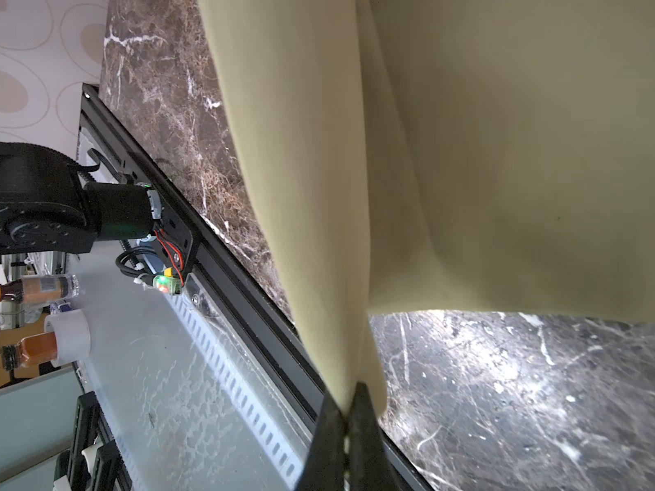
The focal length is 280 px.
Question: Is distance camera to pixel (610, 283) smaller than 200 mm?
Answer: Yes.

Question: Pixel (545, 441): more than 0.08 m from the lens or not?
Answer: Yes.

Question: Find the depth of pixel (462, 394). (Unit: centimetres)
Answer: About 16.7 cm.

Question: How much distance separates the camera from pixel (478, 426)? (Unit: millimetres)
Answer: About 163 mm.

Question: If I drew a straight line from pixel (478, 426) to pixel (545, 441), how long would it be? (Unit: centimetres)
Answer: My estimate is 3.3 cm.

